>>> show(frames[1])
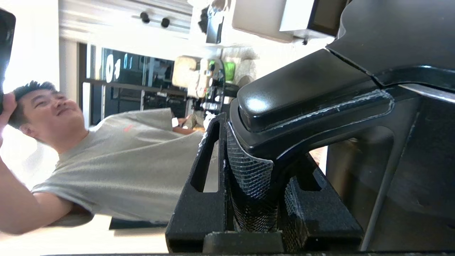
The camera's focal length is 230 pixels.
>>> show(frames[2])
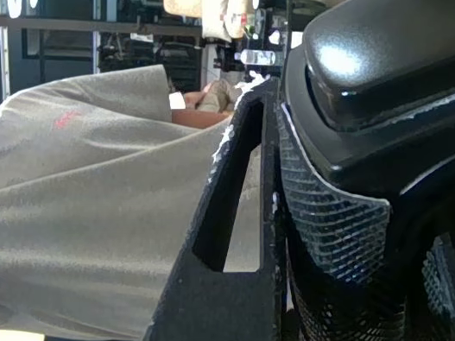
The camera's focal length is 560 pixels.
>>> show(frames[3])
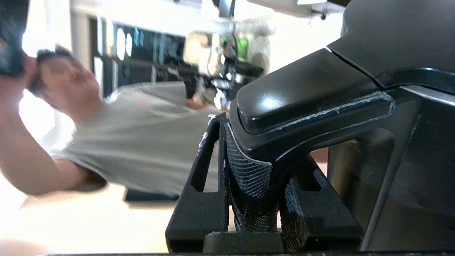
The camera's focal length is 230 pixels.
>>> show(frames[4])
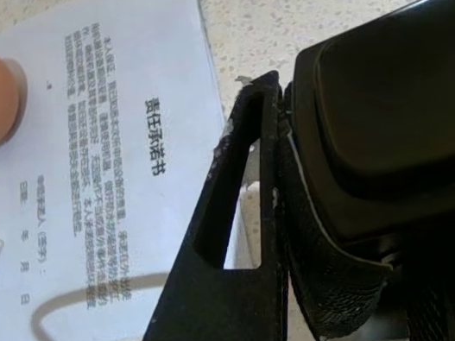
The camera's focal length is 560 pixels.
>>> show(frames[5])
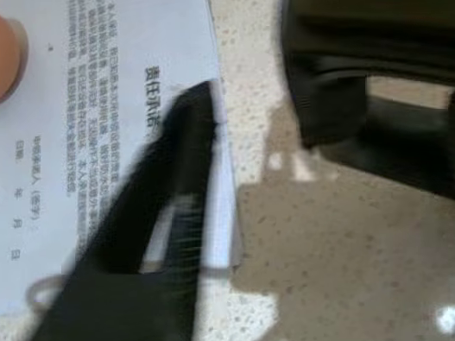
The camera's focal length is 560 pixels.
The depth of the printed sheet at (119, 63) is 0.34 metres.
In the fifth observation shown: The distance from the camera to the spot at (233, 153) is 0.30 metres.
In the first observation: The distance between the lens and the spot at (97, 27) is 3.53 metres.
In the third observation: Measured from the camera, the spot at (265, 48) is 2.72 metres away.
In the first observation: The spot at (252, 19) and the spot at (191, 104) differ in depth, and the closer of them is the spot at (252, 19).
